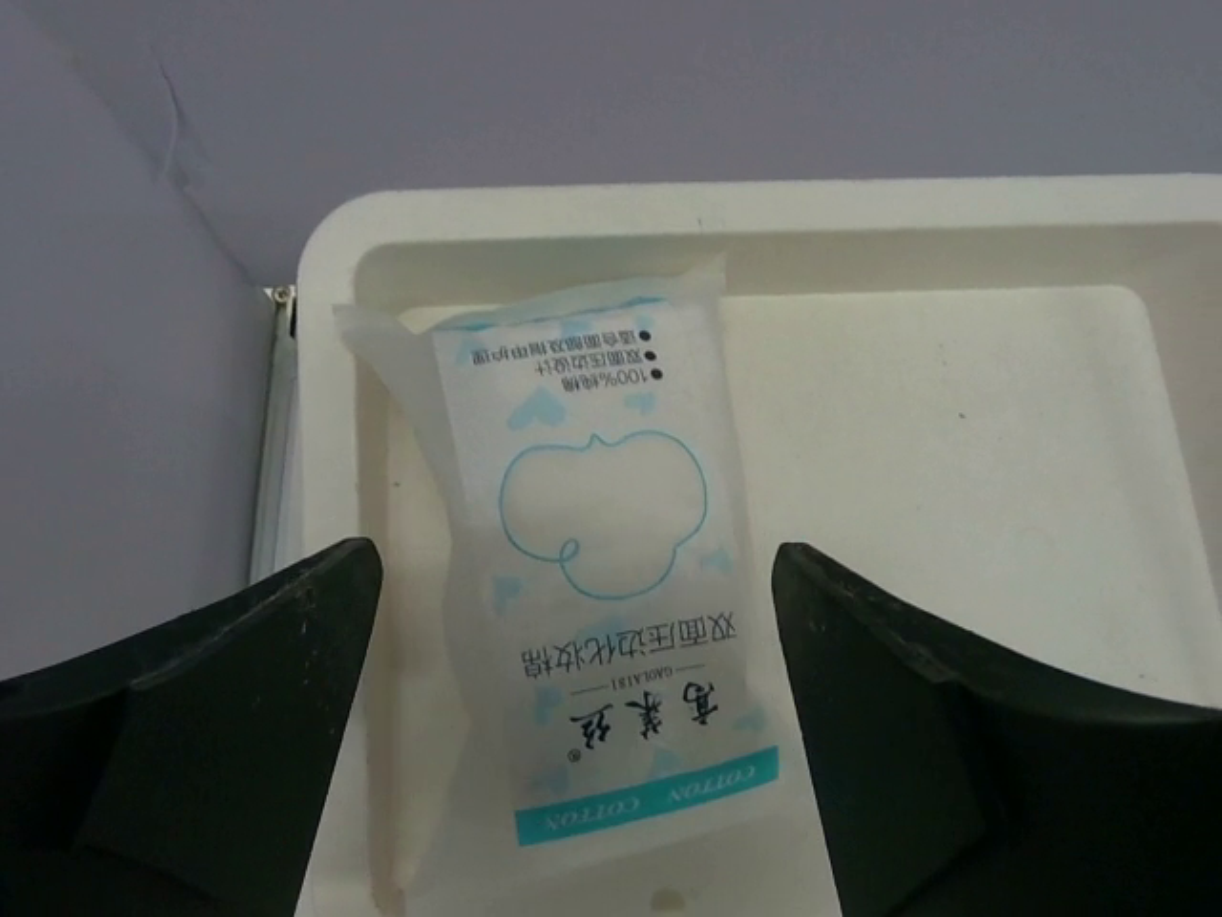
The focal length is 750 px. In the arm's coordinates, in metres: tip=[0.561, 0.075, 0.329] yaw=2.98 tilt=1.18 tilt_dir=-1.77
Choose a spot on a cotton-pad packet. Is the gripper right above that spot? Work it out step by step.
Cotton-pad packet: at (583, 440)
Going straight down, the gripper lands at: (572, 570)
Offset right in the picture ≈ 0.002 m
Offset up in the picture ≈ 0.031 m
Picture right, in the arm's axes = (cos(yaw), sin(yaw)) = (cos(2.98), sin(2.98)) = (-0.987, 0.161)
Picture up, in the arm's axes = (-sin(yaw), cos(yaw)) = (-0.161, -0.987)
Move = offset right * picture right + offset up * picture up = 0.002 * (-0.987, 0.161) + 0.031 * (-0.161, -0.987) = (-0.007, -0.030) m
Goal = tip + move = (0.561, 0.075) + (-0.007, -0.030) = (0.554, 0.045) m
Length of the move = sqrt((-0.007)^2 + (-0.030)^2) = 0.031 m
Lined up (within 0.02 m)? 0.031 >= 0.02, so no
